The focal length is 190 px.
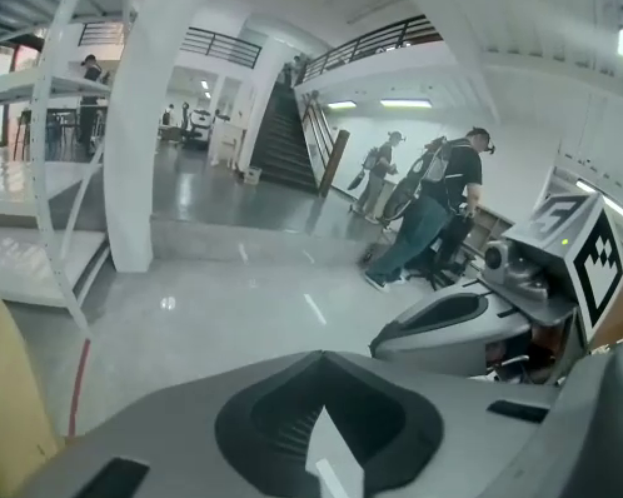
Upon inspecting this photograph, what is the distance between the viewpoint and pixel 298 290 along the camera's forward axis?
4.578ft

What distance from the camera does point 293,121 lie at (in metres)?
4.300

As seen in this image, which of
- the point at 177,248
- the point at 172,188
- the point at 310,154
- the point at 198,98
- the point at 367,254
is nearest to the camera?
the point at 177,248

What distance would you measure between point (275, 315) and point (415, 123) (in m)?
4.371

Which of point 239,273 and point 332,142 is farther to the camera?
point 332,142

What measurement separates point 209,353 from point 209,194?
4.849 ft

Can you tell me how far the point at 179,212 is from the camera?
1.203 meters

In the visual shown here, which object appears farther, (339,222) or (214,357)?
(339,222)

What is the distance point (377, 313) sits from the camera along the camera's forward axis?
1.438 metres

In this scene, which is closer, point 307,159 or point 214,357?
point 214,357

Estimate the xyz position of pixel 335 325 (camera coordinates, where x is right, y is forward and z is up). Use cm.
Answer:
(15.9, 118.7, -51.4)

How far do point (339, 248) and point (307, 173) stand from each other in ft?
7.977

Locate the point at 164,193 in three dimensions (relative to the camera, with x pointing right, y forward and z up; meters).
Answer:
(-1.286, 1.396, 0.487)

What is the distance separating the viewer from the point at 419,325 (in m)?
0.128

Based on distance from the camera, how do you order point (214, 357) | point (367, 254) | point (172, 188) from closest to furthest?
point (214, 357), point (172, 188), point (367, 254)

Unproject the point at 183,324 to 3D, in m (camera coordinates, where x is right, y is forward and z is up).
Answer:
(-0.665, 0.834, -0.385)

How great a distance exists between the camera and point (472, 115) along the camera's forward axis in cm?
215.0

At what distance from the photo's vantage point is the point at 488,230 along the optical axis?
2.087m

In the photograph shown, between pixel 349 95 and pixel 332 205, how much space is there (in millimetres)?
3261

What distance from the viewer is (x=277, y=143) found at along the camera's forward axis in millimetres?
3581

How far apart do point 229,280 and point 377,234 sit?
1943 millimetres

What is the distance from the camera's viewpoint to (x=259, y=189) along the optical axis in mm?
2474

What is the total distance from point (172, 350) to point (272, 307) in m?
0.621
